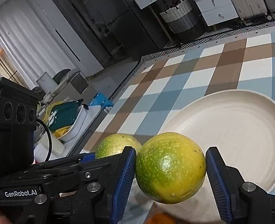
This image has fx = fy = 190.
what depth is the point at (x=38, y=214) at 61mm
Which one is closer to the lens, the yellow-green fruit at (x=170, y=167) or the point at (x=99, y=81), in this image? The yellow-green fruit at (x=170, y=167)
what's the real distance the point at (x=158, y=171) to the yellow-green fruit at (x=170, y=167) 7mm
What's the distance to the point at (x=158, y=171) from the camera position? 103mm
